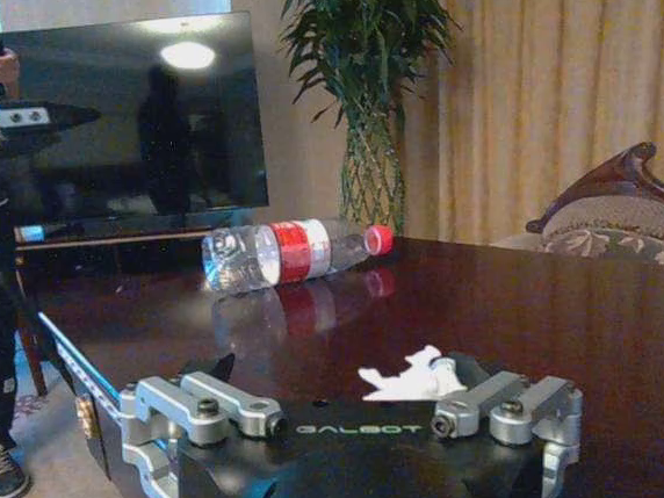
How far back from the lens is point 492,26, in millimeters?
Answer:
2196 mm or so.
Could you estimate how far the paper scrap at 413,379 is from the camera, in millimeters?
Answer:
The paper scrap at 413,379 sits about 259 mm away.
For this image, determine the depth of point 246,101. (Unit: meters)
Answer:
That's 2.239 m.
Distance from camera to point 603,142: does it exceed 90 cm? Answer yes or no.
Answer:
yes
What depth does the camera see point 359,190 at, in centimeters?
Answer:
That's 221.7 cm.
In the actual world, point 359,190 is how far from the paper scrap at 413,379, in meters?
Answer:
About 1.992 m apart.
